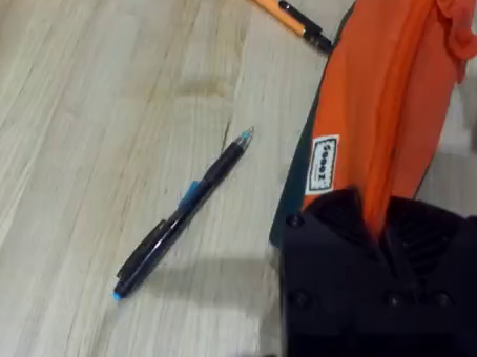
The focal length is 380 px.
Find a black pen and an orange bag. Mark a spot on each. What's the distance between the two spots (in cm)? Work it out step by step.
Black pen: at (145, 257), depth ~ 25.1 cm
Orange bag: at (409, 42), depth ~ 19.0 cm
Gap in the image plane ~ 19.3 cm
Depth gap = 25.1 - 19.0 = 6.1 cm
Total distance = sqrt(gap in the image plane**2 + depth gap**2) = sqrt(19.3**2 + 6.1**2) = 20.2 cm
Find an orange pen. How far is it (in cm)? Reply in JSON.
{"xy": [309, 30], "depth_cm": 30.7}
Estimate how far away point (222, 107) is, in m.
0.297
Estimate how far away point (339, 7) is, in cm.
32.7
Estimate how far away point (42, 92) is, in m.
0.306
